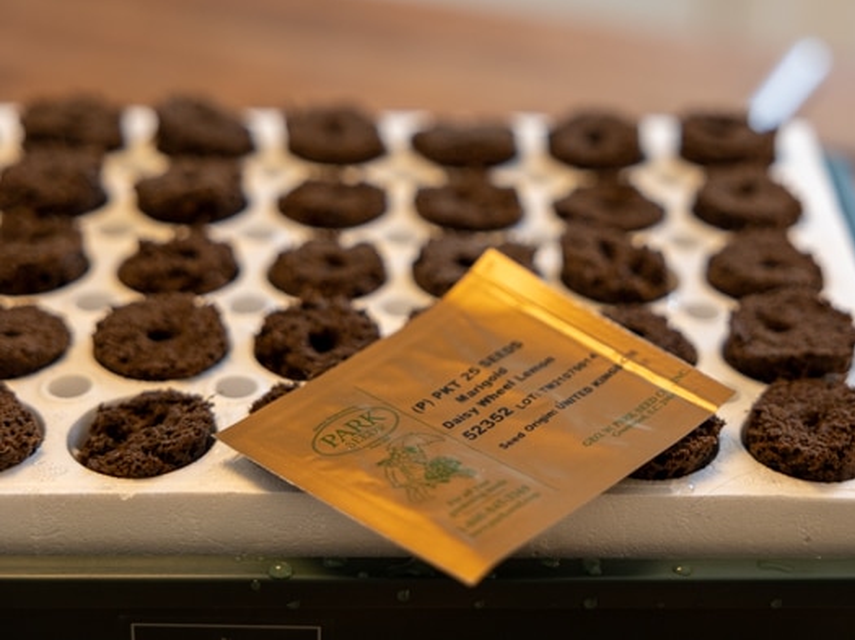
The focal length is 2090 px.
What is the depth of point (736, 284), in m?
0.525
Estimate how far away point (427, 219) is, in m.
0.559
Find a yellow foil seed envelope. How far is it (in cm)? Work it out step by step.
Position in the image: (477, 422)
Endpoints: (233, 447), (727, 388)
Apparent size = √((727 − 233)² + (447 − 388)²) = 498 px
Actual size ≈ 10.7 cm
Distance from the camera = focal length × actual size ÷ apparent size = 2090 × 10.7 ÷ 498 = 44.9 cm
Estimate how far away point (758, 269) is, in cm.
53.0
